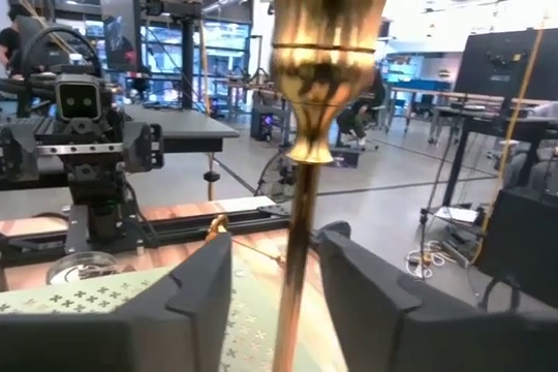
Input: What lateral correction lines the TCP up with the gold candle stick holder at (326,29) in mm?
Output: 8 millimetres right
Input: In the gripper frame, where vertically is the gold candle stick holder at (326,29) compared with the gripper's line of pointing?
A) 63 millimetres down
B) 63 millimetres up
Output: B
